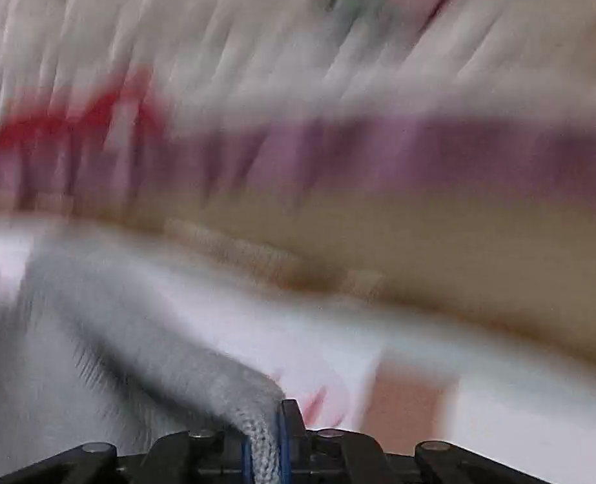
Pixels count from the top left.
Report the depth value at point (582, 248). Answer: about 9.0 in
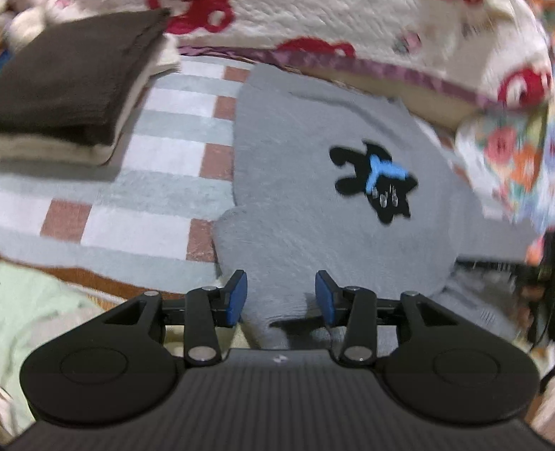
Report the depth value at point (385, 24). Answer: about 17.8 in
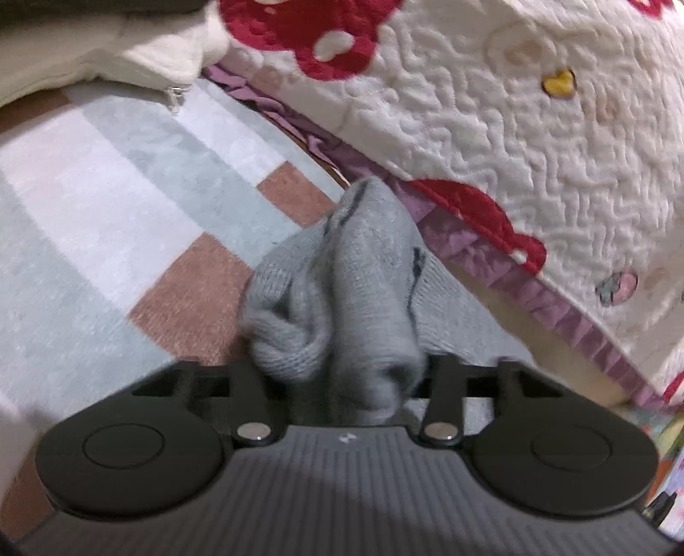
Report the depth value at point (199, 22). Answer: about 7.0 in
